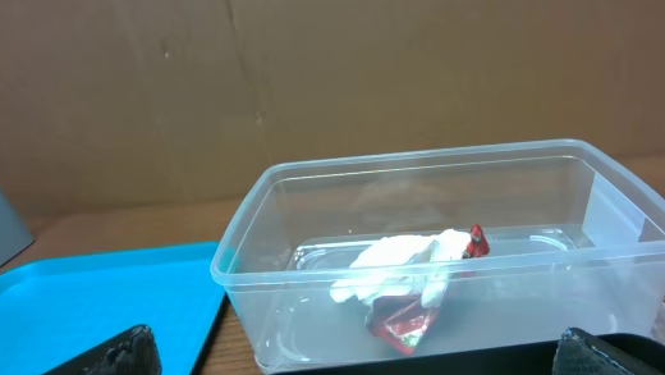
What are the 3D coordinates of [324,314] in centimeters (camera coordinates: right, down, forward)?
(-0.5, 8.6, 28.2)

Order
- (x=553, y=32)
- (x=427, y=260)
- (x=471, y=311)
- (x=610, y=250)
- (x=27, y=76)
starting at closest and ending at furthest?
(x=610, y=250)
(x=471, y=311)
(x=427, y=260)
(x=553, y=32)
(x=27, y=76)

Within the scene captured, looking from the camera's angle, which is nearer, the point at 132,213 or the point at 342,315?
the point at 342,315

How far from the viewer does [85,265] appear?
0.512 meters

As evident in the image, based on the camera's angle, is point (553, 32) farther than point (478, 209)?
Yes

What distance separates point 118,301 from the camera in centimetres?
44.7

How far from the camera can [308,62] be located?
564 millimetres

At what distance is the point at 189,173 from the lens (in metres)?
0.653

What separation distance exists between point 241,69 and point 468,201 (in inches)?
13.84

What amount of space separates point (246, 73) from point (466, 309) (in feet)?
1.440

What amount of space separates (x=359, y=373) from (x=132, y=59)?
0.519 meters

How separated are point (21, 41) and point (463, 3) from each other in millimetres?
590

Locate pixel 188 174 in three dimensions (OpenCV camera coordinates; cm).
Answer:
(-22.2, -1.9, 65.4)

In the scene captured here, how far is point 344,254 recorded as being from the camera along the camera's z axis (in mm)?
455

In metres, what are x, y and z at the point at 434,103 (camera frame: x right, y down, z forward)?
(0.142, -0.117, 0.574)

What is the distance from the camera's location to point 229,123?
61.1 cm

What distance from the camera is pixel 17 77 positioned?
1.988ft

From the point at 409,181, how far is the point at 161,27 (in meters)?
0.390

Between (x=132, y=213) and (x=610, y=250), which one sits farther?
(x=132, y=213)

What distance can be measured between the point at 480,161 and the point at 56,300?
1.565 ft

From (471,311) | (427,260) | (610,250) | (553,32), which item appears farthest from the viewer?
(553,32)

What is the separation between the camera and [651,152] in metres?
0.579

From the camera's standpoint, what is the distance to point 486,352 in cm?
25.8
